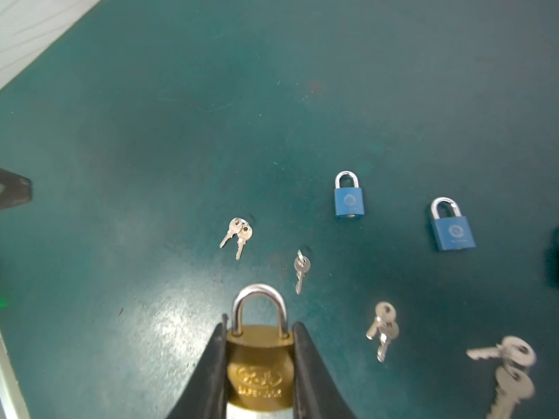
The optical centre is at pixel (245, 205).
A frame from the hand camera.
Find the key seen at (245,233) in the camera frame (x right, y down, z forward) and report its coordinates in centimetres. (-1.5, 2.9, 23.3)
